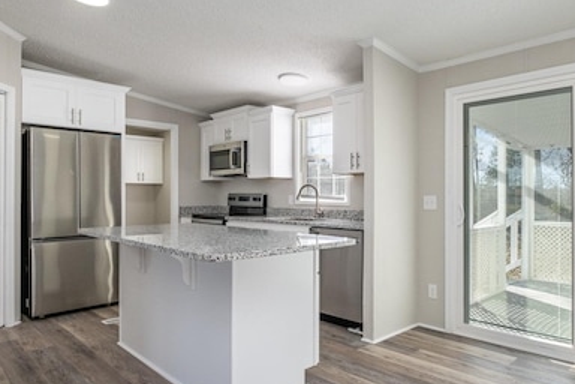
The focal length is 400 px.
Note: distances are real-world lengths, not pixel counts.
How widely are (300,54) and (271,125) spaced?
139 centimetres

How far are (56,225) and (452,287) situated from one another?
3.59 metres

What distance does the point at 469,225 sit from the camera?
332 centimetres

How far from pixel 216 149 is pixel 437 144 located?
307cm

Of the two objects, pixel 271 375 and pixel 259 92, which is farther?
pixel 259 92

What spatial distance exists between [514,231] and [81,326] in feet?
12.1

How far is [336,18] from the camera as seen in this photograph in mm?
2814

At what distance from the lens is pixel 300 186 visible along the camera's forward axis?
16.2ft

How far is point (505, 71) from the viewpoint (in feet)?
10.1

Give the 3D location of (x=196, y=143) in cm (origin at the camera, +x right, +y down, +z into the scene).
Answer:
(-128, -70, 587)

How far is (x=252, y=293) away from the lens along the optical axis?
210 centimetres

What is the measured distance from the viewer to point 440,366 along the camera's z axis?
8.66ft

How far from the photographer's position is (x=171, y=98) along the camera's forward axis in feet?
17.2

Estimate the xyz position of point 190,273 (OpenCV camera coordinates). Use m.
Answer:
(-0.54, 0.46, 2.30)

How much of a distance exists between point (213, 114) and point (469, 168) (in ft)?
11.7

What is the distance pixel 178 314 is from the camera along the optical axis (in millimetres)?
2435

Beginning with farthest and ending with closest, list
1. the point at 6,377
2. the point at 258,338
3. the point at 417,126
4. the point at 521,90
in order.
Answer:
the point at 417,126, the point at 521,90, the point at 6,377, the point at 258,338

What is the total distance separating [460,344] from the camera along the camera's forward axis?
10.0 feet

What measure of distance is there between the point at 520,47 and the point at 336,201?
2.34 metres

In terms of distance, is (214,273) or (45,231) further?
(45,231)

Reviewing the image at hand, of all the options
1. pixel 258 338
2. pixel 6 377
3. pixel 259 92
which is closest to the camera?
pixel 258 338

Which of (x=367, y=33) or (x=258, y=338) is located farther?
(x=367, y=33)

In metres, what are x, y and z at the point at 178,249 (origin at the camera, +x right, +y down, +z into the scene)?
(-0.46, 0.25, 1.76)
